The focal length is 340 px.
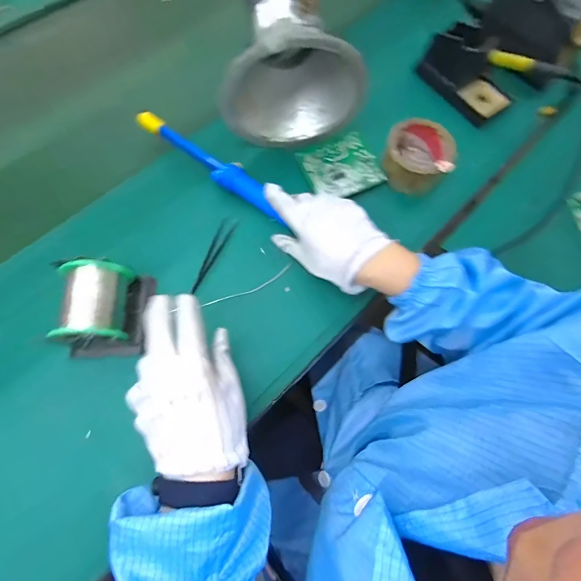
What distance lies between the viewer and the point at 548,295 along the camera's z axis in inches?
12.84

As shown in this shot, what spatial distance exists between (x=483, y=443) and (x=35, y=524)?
0.501 m

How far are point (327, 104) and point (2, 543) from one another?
2.133 ft

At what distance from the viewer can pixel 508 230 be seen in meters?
0.612

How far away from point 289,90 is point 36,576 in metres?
0.663

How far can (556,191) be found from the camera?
0.509 m

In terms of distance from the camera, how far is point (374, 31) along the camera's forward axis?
57.7 centimetres

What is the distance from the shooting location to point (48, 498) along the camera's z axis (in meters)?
0.428

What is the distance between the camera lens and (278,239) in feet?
1.421

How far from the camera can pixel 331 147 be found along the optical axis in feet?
1.577

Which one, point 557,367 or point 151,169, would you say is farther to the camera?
point 151,169

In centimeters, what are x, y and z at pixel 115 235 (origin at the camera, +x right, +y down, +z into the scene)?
(-24.9, -7.8, 48.8)

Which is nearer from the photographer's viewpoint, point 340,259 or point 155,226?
point 340,259

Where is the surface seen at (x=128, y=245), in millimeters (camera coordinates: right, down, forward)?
(-235, -65, 495)

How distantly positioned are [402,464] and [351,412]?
220mm

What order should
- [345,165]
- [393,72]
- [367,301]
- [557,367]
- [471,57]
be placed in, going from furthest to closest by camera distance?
[393,72], [471,57], [345,165], [367,301], [557,367]

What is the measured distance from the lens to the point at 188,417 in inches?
10.89

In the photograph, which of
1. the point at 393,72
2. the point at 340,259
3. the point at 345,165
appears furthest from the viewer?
the point at 393,72

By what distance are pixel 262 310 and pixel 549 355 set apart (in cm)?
29.7

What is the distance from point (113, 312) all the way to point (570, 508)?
1.243ft

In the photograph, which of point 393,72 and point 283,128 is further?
point 393,72

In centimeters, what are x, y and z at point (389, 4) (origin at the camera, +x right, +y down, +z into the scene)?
(15.8, -45.6, 54.6)

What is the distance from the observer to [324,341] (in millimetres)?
432
